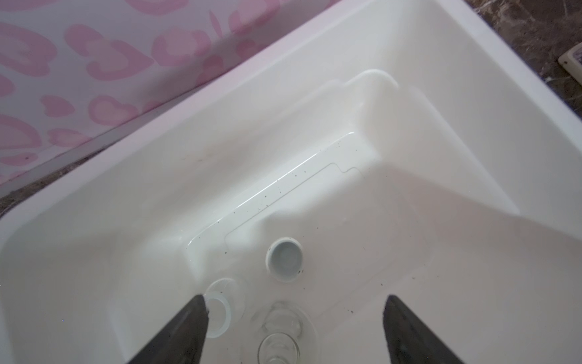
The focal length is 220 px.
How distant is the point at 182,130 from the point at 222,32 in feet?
0.746

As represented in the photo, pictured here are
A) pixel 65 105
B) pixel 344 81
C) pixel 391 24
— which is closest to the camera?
pixel 391 24

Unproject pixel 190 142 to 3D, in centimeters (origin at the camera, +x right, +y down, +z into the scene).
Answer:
(-7.0, -2.6, 15.5)

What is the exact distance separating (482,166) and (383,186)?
0.113 m

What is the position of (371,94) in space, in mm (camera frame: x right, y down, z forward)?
(89, -91, 246)

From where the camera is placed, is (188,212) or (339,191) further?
(339,191)

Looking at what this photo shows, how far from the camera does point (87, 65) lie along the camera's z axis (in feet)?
0.870

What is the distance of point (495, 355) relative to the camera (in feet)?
0.464

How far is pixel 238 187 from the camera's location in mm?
244

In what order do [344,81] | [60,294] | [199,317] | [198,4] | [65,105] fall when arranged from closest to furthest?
1. [199,317]
2. [60,294]
3. [344,81]
4. [198,4]
5. [65,105]

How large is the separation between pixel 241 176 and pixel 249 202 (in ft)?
0.231

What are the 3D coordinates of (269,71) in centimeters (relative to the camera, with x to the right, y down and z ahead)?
(-1.4, -6.7, 14.5)

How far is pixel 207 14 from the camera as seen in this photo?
27.6cm

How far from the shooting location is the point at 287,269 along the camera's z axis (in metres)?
0.245

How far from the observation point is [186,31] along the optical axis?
0.283 m

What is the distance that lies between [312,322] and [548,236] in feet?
0.731

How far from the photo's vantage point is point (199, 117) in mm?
142

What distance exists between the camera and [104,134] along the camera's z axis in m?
0.352

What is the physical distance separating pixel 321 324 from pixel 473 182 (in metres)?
0.209

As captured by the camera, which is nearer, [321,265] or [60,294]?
[60,294]

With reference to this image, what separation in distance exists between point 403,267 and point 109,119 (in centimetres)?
45.2

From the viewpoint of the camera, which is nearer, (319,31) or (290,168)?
(319,31)

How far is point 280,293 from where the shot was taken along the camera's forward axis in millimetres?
269
